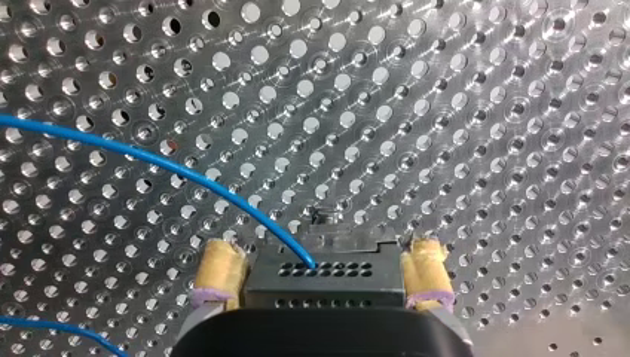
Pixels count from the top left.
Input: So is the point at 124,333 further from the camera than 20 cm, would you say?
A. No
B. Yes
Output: B
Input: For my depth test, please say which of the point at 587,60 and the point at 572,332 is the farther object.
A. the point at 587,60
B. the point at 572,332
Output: B
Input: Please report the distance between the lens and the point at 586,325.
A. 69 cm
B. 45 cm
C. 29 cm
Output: C
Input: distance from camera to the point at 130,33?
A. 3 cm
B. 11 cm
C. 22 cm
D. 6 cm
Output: C
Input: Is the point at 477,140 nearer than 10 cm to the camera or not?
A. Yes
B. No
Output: B
